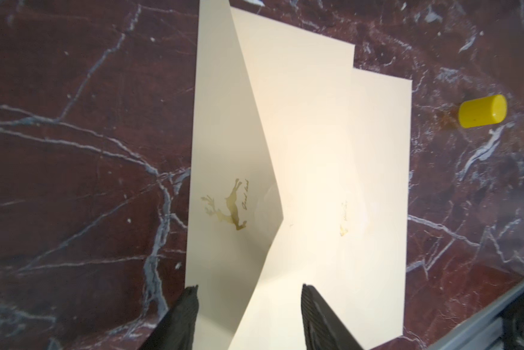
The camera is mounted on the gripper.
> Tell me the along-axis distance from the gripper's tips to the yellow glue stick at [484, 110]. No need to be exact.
Approximately 14 cm.
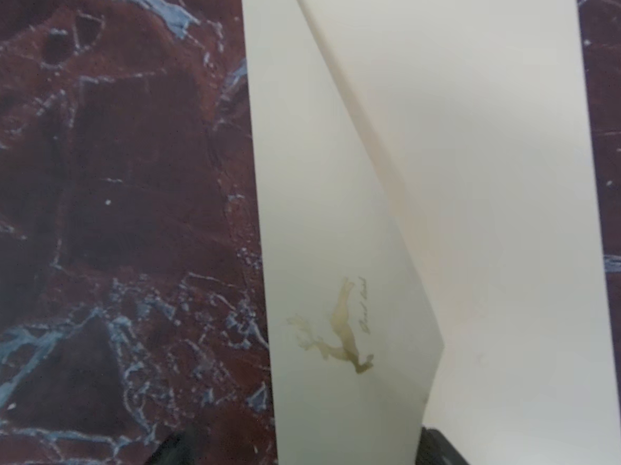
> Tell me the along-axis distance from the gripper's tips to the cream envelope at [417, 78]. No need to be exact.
Approximately 7 cm.
